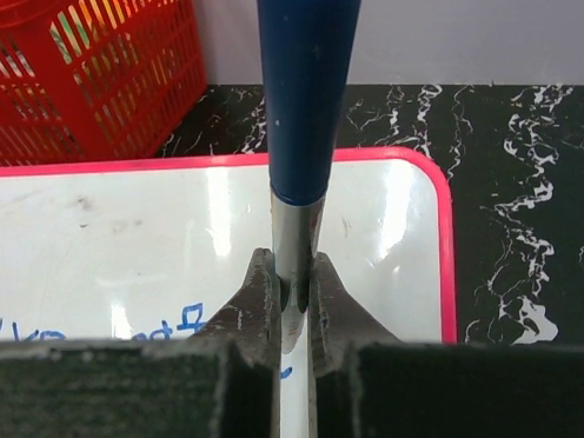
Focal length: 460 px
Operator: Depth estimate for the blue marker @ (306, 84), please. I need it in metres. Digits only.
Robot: 0.060
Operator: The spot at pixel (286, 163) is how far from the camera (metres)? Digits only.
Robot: 0.076
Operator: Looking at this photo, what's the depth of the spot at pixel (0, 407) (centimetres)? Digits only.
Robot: 3.2
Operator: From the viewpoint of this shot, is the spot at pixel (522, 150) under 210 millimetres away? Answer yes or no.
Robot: No.
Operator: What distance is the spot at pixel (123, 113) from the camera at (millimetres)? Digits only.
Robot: 523
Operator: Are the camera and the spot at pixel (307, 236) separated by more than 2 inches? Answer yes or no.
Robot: Yes.
